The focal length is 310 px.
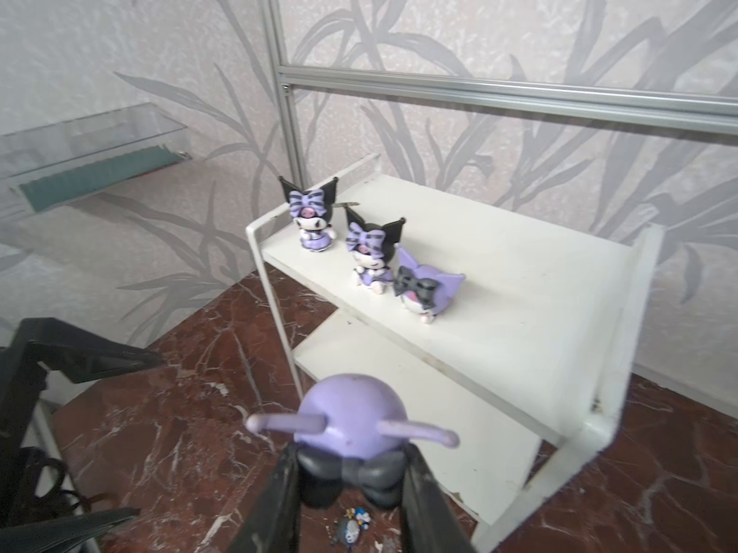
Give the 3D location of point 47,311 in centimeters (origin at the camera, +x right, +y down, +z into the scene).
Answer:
(-59.8, 6.0, 53.6)

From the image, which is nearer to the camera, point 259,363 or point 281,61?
point 259,363

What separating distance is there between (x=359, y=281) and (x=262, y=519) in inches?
7.98

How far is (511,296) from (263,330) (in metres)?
0.55

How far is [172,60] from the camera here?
1.854ft

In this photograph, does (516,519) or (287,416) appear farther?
(516,519)

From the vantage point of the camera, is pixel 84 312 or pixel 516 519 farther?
pixel 84 312

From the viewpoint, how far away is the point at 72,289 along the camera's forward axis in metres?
0.56

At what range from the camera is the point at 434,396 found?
1.237 ft

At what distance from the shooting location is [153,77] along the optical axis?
0.55m

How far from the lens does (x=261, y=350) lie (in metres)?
0.63

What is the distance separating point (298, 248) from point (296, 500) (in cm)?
24.3

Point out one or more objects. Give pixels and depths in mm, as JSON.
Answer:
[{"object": "purple toy", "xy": [349, 420], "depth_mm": 86}]

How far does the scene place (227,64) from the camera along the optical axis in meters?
0.65

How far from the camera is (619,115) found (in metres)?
0.42

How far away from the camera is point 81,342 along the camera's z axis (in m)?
0.21

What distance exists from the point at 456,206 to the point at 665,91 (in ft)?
1.02

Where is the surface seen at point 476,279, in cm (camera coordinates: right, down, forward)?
(8.8, 0.2, 26.5)
